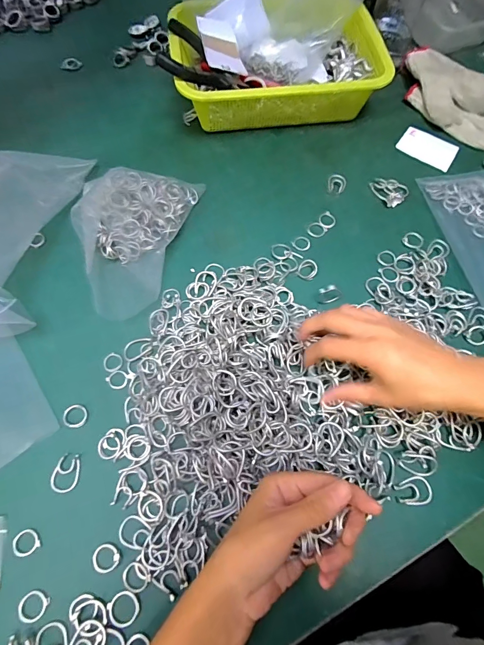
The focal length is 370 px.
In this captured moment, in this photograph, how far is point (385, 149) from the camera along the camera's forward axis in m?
0.490

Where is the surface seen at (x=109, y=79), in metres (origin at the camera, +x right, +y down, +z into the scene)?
(-0.191, -0.350, 0.531)

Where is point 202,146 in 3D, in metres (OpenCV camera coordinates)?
(-0.051, -0.229, 0.478)

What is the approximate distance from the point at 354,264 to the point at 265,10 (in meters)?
0.394

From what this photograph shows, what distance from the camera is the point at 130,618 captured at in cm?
28.2

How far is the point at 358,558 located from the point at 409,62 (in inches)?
25.19

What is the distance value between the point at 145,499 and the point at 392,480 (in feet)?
0.700

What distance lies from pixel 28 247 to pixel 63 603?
33.7 centimetres

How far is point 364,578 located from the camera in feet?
0.971

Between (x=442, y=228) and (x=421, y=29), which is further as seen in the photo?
(x=421, y=29)

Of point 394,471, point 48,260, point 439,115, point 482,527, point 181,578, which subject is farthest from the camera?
point 482,527

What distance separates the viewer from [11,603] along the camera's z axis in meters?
0.283

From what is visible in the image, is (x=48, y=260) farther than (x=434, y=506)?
Yes

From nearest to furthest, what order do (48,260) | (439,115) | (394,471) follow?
(394,471)
(48,260)
(439,115)

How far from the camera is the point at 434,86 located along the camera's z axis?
517 mm

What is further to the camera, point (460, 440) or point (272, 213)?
point (272, 213)

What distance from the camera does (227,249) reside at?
16.58 inches

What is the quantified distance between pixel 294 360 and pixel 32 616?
29.5cm

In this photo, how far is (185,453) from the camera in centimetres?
31.8

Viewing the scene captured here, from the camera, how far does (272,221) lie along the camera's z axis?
1.441ft

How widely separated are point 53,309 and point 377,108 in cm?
50.0

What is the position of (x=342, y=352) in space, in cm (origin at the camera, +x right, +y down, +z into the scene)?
(8.1, 2.4, 29.6)

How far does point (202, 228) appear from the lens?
0.430 metres
